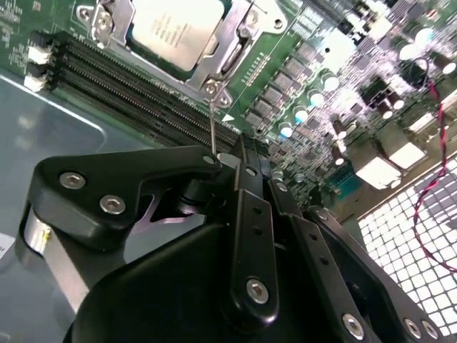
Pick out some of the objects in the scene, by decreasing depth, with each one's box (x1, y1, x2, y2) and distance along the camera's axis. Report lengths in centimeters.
1. cylindrical capacitor: [294, 173, 305, 184], 21.9 cm
2. cylindrical capacitor: [331, 145, 344, 166], 19.6 cm
3. cylindrical capacitor: [278, 120, 293, 138], 18.6 cm
4. cylindrical capacitor: [333, 119, 347, 139], 18.1 cm
5. cylindrical capacitor: [293, 105, 308, 123], 17.8 cm
6. black memory slot: [54, 33, 237, 151], 17.3 cm
7. cylindrical capacitor: [306, 88, 325, 107], 17.1 cm
8. cylindrical capacitor: [376, 101, 393, 119], 16.9 cm
9. cylindrical capacitor: [387, 91, 405, 110], 16.4 cm
10. cylindrical capacitor: [320, 69, 340, 91], 16.3 cm
11. cylindrical capacitor: [431, 51, 457, 74], 15.0 cm
12. cylindrical capacitor: [393, 38, 419, 61], 14.9 cm
13. cylindrical capacitor: [408, 24, 433, 47], 14.5 cm

